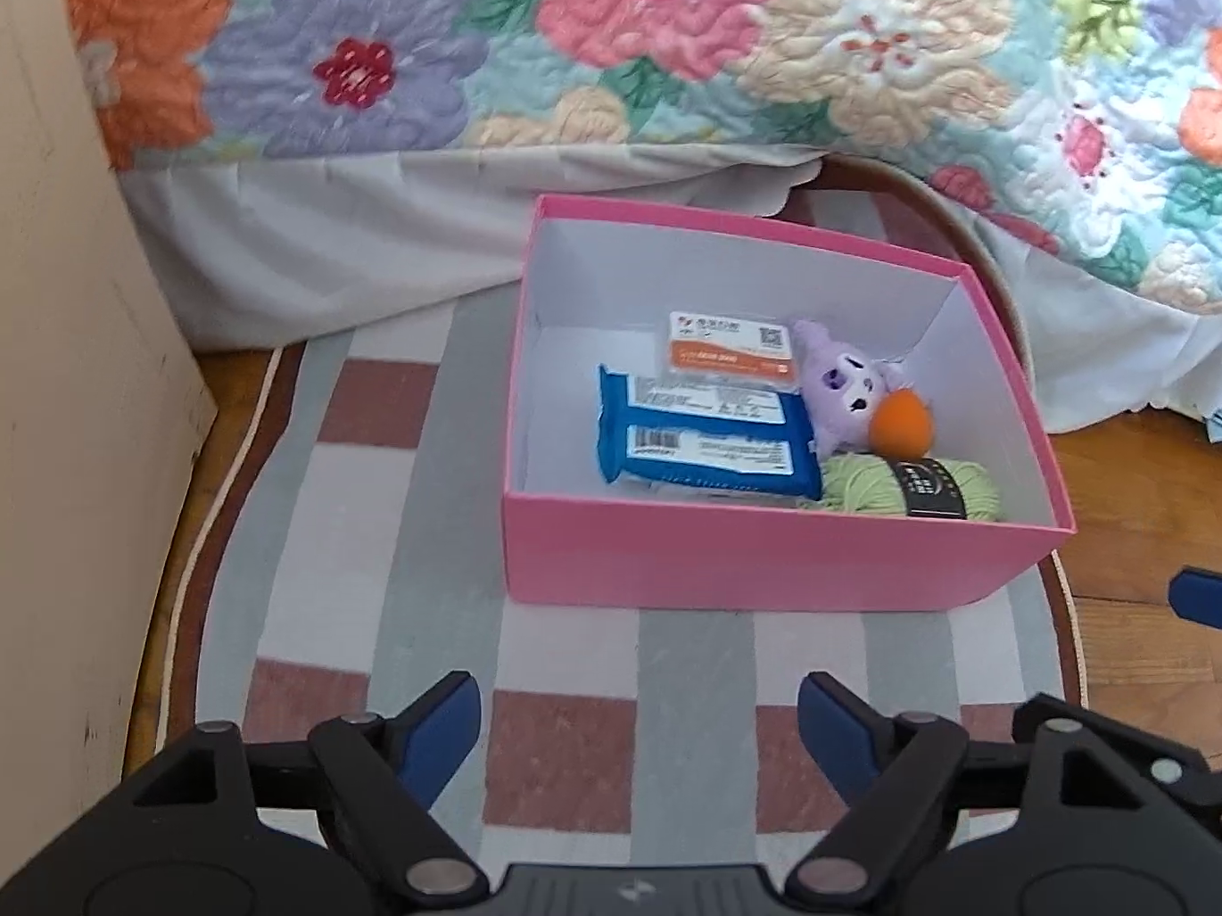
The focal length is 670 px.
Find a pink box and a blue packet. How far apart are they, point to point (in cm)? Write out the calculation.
Pink box: pixel (608, 265), depth ≈ 38.9 cm
Blue packet: pixel (672, 430), depth ≈ 35.8 cm
Offset across the image ≈ 11.5 cm
Depth offset = 38.9 − 35.8 = 3.1 cm
Total distance = √(offset across the image² + depth offset²) = √(11.5² + 3.1²) = 11.9 cm
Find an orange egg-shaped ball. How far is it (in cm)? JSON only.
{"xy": [901, 430], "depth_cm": 38.0}
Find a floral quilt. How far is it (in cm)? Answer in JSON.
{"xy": [911, 68], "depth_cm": 28.2}
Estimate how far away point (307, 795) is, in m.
0.082
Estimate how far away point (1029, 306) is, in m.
0.403
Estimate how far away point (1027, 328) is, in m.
0.417
